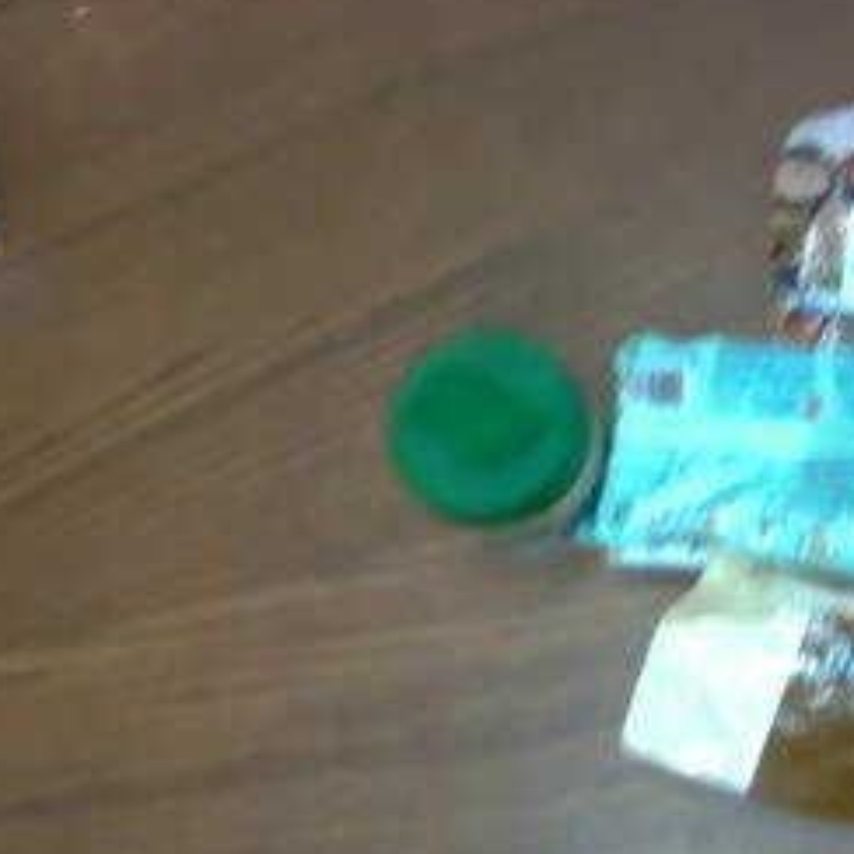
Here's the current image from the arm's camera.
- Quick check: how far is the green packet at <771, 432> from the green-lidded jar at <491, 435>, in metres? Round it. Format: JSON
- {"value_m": 0.09}
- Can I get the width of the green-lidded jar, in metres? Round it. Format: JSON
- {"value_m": 0.07}
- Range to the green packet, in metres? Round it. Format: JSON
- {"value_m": 0.36}
